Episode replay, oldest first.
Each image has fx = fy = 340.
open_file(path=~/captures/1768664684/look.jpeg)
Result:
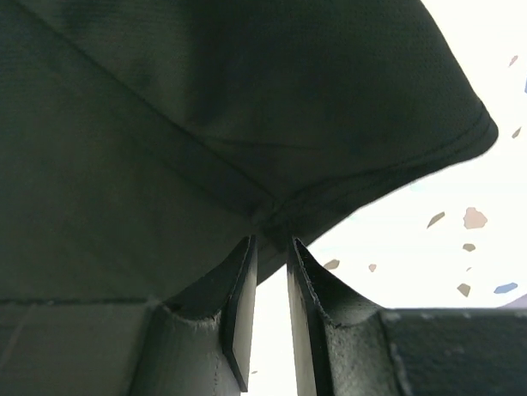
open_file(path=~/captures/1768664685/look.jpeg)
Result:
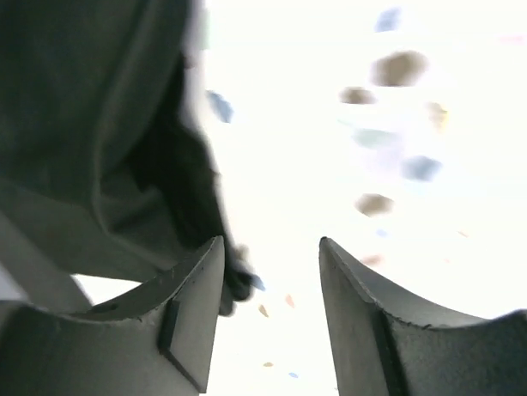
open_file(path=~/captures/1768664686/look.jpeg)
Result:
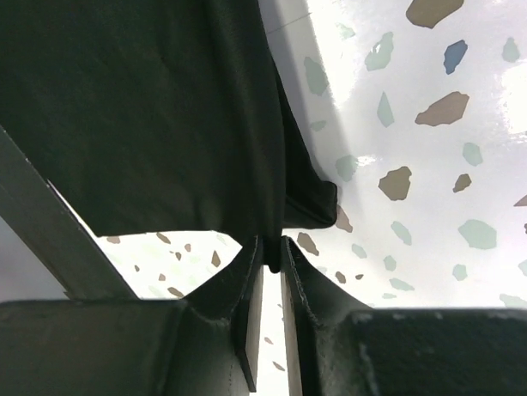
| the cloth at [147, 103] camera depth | 19.2 centimeters |
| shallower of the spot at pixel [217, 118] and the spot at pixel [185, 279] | the spot at pixel [217, 118] |
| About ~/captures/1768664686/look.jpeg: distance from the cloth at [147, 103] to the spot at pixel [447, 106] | 15.3 centimeters |
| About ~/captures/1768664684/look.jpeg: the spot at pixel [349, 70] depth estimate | 11.8 centimeters |
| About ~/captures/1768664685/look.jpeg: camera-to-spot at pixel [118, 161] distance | 15.6 centimeters |
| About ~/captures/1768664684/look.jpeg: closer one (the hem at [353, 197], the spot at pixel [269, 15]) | the spot at pixel [269, 15] |
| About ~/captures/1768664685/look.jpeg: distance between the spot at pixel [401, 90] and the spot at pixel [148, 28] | 11.9 centimeters |
